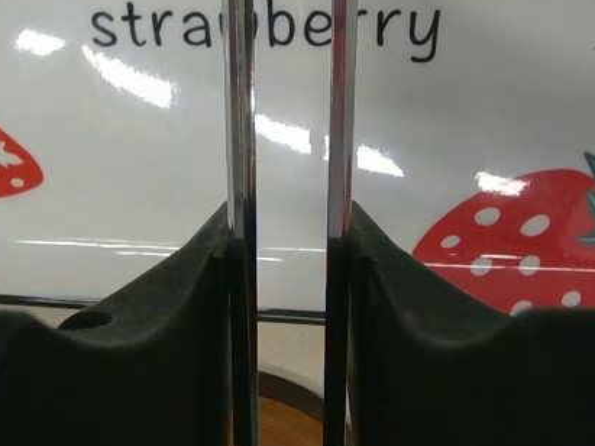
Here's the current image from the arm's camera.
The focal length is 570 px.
**Question:** Is the white strawberry-printed tray located at column 22, row 86 less than 6 cm away from the gripper tips or not? Yes or no?
**Answer:** No

